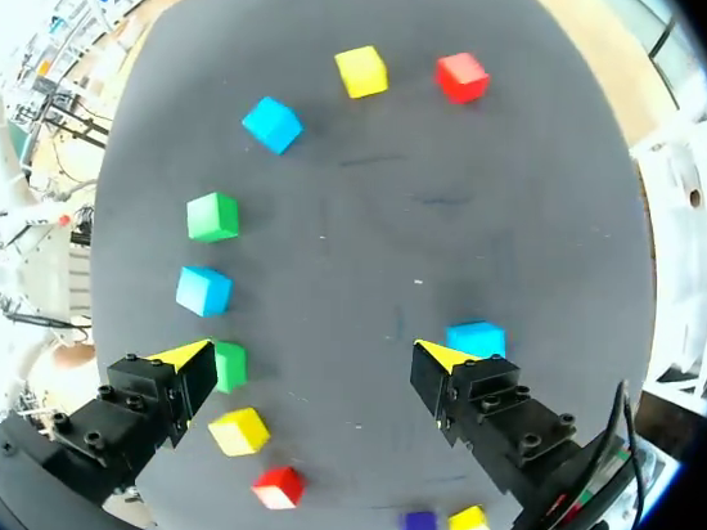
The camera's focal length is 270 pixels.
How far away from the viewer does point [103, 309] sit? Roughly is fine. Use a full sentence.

The camera is separated from point [103, 309] by 228 mm.

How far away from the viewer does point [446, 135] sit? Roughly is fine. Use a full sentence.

The depth of point [446, 135] is 187 mm.

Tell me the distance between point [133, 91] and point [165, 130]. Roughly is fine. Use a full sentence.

Between point [133, 91] and point [165, 130], the distance is 167 mm.

